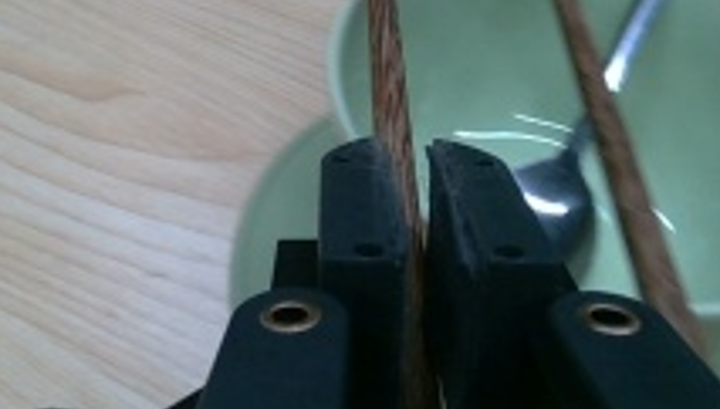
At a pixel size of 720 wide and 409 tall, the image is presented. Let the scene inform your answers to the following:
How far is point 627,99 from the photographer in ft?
0.707

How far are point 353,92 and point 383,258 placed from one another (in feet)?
0.317

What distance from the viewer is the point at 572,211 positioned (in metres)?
0.186

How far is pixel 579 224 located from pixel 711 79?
57mm

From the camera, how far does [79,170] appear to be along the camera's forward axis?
0.225 metres

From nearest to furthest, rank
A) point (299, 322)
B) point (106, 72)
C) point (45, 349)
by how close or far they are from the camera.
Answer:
point (299, 322)
point (45, 349)
point (106, 72)

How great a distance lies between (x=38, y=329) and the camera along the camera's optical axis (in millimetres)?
190

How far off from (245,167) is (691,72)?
0.436 feet

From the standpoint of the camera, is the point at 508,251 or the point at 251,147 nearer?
the point at 508,251

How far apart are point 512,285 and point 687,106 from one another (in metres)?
0.153

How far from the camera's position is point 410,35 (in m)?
0.196

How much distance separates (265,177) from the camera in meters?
0.222

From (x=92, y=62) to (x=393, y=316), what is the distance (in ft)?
0.703

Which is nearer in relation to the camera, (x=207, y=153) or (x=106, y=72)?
(x=207, y=153)

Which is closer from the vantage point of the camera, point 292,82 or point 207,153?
point 207,153

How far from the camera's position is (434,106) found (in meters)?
0.212

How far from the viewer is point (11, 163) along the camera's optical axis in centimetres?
22.5

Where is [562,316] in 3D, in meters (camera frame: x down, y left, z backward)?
(0.011, -0.020, -0.073)

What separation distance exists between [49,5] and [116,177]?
0.317ft

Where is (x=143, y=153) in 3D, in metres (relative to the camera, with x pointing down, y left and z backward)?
(-0.016, 0.069, -0.231)

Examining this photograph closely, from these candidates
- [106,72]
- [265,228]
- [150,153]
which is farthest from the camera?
[106,72]

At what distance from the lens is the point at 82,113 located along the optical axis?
241 mm

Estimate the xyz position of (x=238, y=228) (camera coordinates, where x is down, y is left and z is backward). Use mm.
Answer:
(7, 35, -210)
